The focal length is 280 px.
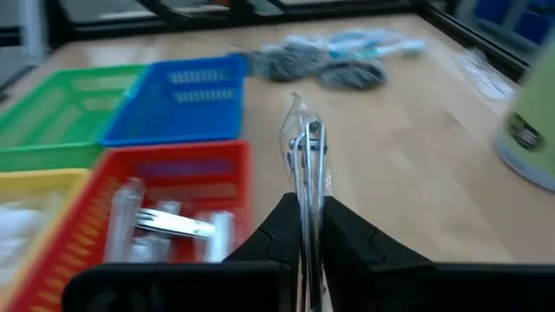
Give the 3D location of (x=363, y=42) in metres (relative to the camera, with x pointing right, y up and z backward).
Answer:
(0.137, 0.188, -0.452)

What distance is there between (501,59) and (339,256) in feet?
1.45

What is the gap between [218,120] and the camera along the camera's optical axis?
0.33 m

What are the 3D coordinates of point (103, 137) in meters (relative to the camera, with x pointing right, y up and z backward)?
(-0.140, 0.017, -0.226)

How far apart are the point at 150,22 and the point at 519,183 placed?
63.5cm

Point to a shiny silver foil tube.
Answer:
(305,160)

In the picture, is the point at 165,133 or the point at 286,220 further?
the point at 165,133

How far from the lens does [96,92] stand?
33.9cm

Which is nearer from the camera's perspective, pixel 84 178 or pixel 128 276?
pixel 128 276

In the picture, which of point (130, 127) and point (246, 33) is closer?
point (130, 127)

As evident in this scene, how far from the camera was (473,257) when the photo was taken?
0.19 m

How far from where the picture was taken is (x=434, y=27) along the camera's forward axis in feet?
1.64

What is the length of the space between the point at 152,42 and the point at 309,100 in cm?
36.9

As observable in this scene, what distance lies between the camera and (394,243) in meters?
0.07

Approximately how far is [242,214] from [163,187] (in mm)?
94

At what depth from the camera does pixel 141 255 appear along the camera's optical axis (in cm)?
18.7

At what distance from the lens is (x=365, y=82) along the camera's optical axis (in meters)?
0.36

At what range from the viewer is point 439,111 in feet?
1.05
